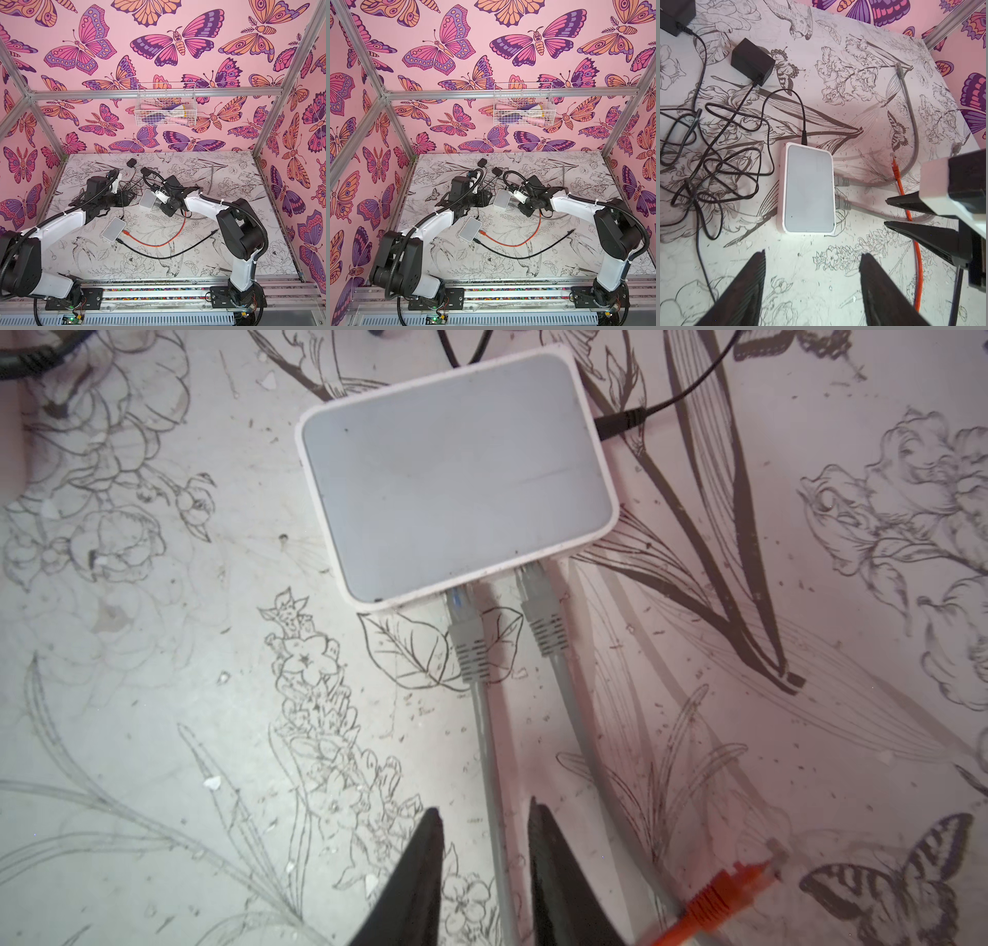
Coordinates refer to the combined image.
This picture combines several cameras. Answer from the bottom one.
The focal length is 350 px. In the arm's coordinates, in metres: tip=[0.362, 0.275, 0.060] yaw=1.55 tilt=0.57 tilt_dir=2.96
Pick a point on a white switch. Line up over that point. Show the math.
White switch: at (454, 474)
Where the gripper would land: (468, 775)
Offset right in the picture ≈ -0.007 m
Offset up in the picture ≈ 0.104 m
Picture right, in the arm's axes = (cos(yaw), sin(yaw)) = (cos(1.55), sin(1.55)) = (0.021, 1.000)
Picture up, in the arm's axes = (-sin(yaw), cos(yaw)) = (-1.000, 0.021)
Move = offset right × picture right + offset up × picture up = -0.007 × (0.021, 1.000) + 0.104 × (-1.000, 0.021) = (-0.104, -0.005) m
Target = tip + move = (0.362, 0.275) + (-0.104, -0.005) = (0.258, 0.270) m
Length of the move = √((-0.104)² + (-0.005)²) = 0.104 m
Already lined up (within 0.02 m)? 0.104 ≥ 0.02, so no
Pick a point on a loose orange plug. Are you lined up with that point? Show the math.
Loose orange plug: at (731, 890)
Where the gripper would land: (468, 775)
Offset right in the picture ≈ 0.100 m
Offset up in the picture ≈ -0.039 m
Picture right, in the arm's axes = (cos(yaw), sin(yaw)) = (cos(1.55), sin(1.55)) = (0.021, 1.000)
Picture up, in the arm's axes = (-sin(yaw), cos(yaw)) = (-1.000, 0.021)
Move = offset right × picture right + offset up × picture up = 0.100 × (0.021, 1.000) + (-0.039) × (-1.000, 0.021) = (0.041, 0.099) m
Target = tip + move = (0.362, 0.275) + (0.041, 0.099) = (0.403, 0.374) m
Length of the move = √(0.041² + 0.099²) = 0.107 m
Lined up (within 0.02 m)? 0.107 ≥ 0.02, so no
